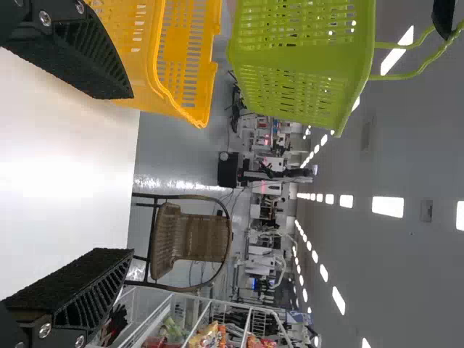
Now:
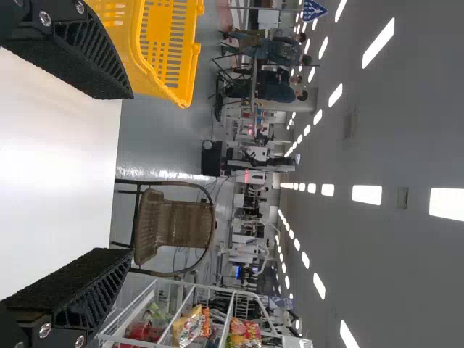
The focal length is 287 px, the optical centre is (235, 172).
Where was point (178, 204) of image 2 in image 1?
[195, 218]
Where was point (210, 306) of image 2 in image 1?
[226, 320]
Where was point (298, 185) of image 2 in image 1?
[315, 195]
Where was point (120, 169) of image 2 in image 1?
[138, 182]
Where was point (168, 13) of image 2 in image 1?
[185, 33]
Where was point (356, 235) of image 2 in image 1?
[377, 249]
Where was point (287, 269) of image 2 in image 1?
[305, 281]
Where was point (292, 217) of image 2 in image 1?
[310, 229]
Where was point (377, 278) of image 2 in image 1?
[400, 294]
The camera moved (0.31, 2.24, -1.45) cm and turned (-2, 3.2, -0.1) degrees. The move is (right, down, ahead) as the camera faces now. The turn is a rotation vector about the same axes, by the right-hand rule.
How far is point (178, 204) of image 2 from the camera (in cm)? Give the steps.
Match in image 1: (195, 218)
Lens distortion: small
Corrected for the turn = (195, 218) rotated by (2, -3.2, 0.1) degrees = (179, 208)
Disparity in y = 208 - 204 = 4 px, too small to triangulate
Depth by eye: about 196.3 cm
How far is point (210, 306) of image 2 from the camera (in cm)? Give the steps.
Match in image 1: (226, 320)
Lens distortion: small
Corrected for the turn = (226, 320) rotated by (2, -3.2, 0.1) degrees = (210, 308)
Disparity in y = 308 - 306 = 2 px, too small to triangulate
Depth by eye: about 413.2 cm
